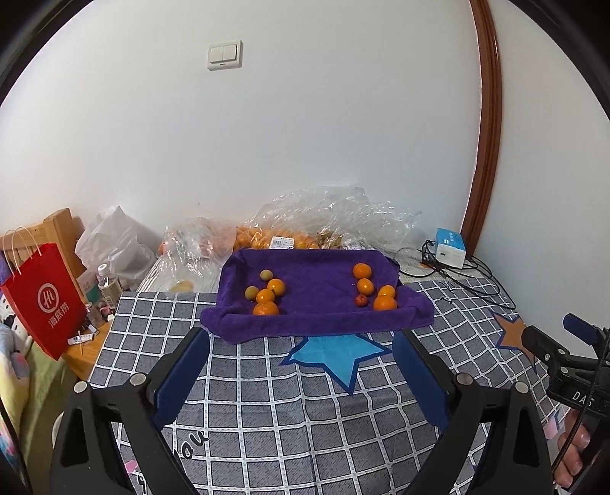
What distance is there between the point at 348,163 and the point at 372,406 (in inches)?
21.93

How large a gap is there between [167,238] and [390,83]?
2.275 feet

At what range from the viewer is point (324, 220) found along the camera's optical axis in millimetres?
603

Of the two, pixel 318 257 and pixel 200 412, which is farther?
pixel 318 257

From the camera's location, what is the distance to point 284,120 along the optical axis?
50.9cm

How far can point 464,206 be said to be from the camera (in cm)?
65.1

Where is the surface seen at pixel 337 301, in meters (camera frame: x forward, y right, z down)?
(0.430, 0.066, 0.069)

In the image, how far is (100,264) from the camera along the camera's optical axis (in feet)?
1.51

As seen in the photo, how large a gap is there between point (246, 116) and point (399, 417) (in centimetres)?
67.9

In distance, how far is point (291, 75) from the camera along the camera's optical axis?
0.44m

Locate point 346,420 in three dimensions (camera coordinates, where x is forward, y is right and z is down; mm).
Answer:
(238, 55, 192)

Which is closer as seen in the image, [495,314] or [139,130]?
[495,314]

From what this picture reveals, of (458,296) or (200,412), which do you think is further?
(458,296)

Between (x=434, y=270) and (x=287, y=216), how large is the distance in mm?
413

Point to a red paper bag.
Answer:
(44, 301)

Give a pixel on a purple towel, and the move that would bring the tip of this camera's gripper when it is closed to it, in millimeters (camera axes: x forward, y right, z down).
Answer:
(316, 316), offset (219, 23, 44)

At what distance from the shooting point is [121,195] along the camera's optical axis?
0.56 metres

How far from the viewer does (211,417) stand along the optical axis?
226 millimetres

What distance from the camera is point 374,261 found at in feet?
1.72
